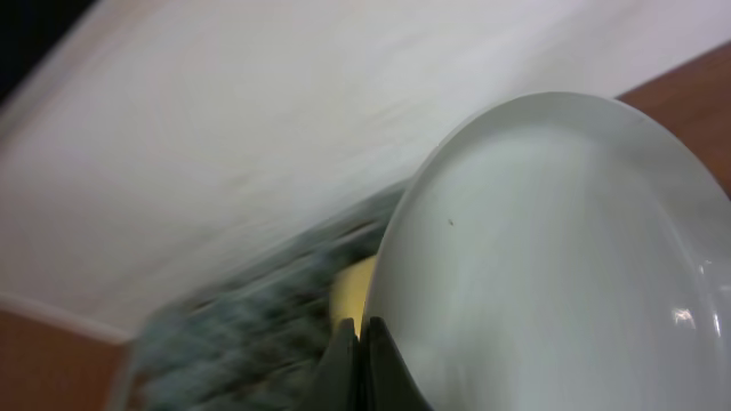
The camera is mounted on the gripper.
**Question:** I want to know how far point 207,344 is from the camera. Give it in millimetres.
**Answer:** 549mm

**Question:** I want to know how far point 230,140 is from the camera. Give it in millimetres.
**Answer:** 428mm

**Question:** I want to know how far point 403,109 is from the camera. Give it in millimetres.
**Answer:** 417mm

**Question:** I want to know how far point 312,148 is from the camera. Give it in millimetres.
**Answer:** 446mm

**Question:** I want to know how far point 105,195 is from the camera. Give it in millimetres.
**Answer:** 470mm

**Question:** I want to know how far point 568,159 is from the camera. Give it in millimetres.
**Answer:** 152mm

